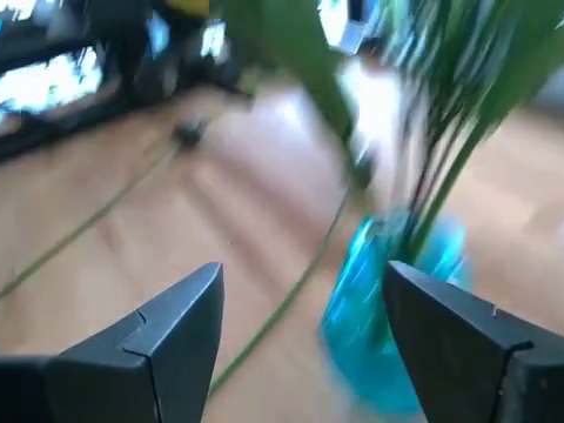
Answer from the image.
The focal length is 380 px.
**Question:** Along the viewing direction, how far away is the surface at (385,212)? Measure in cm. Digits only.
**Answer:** 37.4

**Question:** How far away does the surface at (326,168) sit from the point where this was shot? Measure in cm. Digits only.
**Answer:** 44.0

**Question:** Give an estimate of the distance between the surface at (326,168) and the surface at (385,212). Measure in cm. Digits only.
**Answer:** 9.7

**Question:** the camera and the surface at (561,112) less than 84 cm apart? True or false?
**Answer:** True

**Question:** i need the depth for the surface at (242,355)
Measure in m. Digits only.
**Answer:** 0.280

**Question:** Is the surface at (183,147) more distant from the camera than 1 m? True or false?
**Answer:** False

